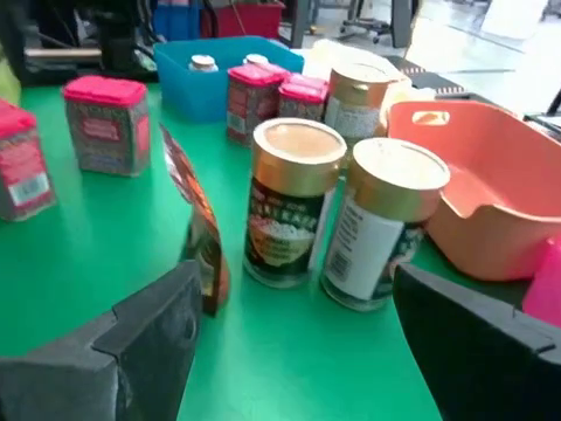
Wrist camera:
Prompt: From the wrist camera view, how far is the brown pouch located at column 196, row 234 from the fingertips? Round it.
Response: 0.14 m in a straight line.

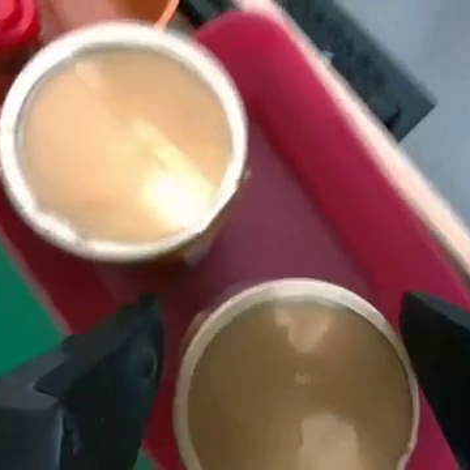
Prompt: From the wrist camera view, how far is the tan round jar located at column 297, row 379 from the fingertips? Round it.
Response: 0.02 m in a straight line.

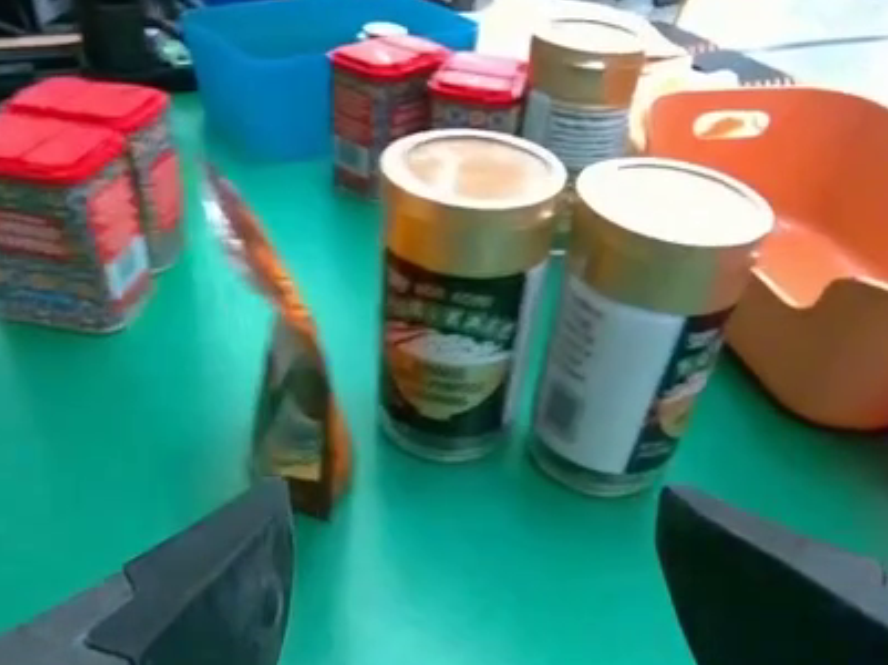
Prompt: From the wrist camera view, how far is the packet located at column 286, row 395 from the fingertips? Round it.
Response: 0.13 m in a straight line.

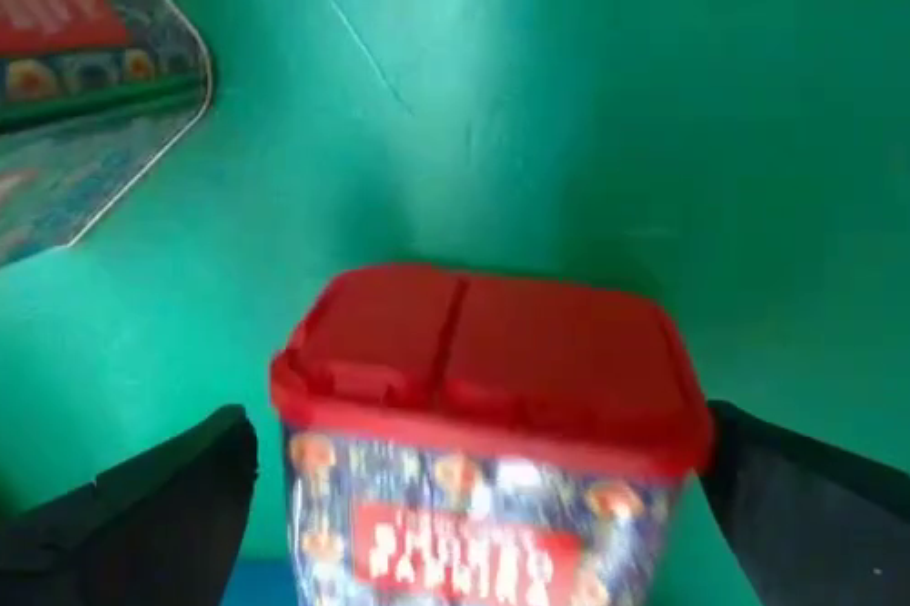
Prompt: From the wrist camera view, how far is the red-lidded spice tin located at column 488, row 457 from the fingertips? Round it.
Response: 0.03 m in a straight line.

